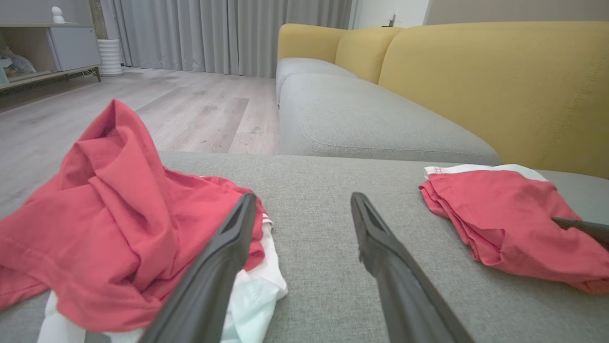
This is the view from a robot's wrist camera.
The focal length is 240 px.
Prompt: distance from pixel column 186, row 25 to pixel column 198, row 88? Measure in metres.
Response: 1.311 metres

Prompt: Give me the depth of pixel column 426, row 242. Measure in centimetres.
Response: 21.4 centimetres

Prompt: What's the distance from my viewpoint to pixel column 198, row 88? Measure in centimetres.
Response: 240.6 centimetres

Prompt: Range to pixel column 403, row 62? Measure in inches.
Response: 49.6 inches

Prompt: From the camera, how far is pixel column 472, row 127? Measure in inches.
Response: 30.6 inches

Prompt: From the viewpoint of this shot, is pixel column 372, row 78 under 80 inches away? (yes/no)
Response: Yes

